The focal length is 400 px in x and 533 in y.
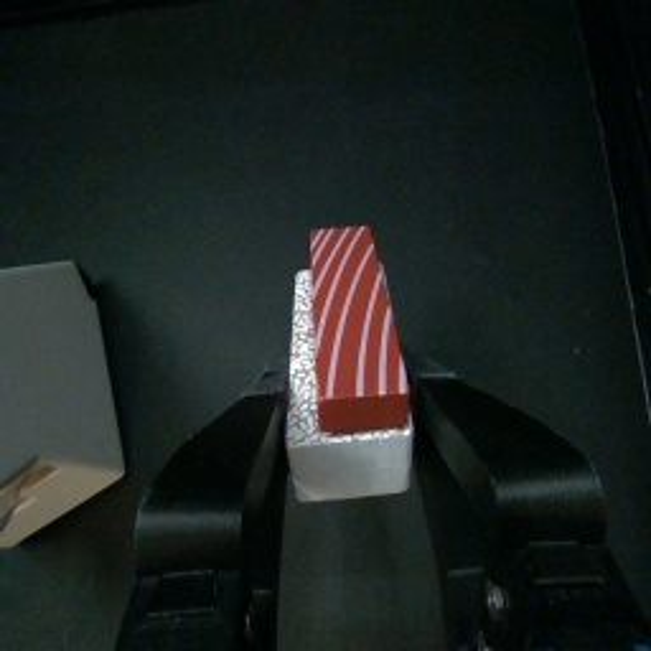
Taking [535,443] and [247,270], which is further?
[247,270]

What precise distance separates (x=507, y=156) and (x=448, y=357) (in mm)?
107

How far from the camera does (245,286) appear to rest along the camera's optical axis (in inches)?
9.86

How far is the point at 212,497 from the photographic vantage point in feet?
0.240

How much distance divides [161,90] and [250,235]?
0.460ft

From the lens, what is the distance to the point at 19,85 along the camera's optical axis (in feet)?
1.164

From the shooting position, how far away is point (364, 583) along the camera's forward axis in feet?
0.659

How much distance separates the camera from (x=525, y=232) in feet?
0.760

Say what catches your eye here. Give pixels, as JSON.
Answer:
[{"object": "salmon sushi", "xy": [347, 344]}]

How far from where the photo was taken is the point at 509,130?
252mm

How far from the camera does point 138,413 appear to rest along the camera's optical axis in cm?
24.1

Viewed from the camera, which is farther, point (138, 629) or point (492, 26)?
point (492, 26)

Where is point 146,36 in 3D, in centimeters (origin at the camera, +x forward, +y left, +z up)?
(34.1, 15.7, 18.6)

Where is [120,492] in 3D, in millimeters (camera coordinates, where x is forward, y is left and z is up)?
(231, 121, -74)

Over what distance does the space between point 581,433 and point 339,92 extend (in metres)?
0.220

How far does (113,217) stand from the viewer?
28.9cm

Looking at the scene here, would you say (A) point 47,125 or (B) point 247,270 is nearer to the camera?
(B) point 247,270

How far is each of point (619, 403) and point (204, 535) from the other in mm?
213
